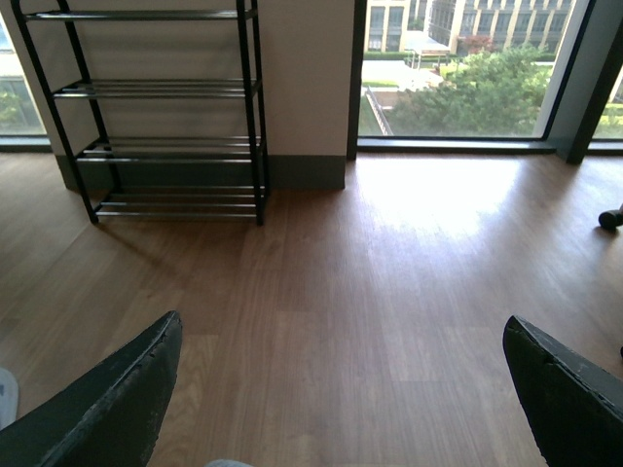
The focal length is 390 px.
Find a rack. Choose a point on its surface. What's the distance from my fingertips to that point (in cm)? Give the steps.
Where the fingertips would meet: pixel (342, 325), depth ≈ 10.0 cm
Rack: pixel (132, 203), depth ≈ 114.9 cm
Ahead = object depth - fingertip depth = 114.9 - 10.0 = 104.9 cm
Right of the fingertips ≈ -54.0 cm
Down from the fingertips ≈ -12.5 cm
Distance = √(ahead² + right² + down²) = √(104.9² + (-54.0)² + (-12.5)²) = 118.6 cm
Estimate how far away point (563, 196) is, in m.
1.253
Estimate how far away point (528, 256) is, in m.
0.967
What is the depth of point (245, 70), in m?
0.874
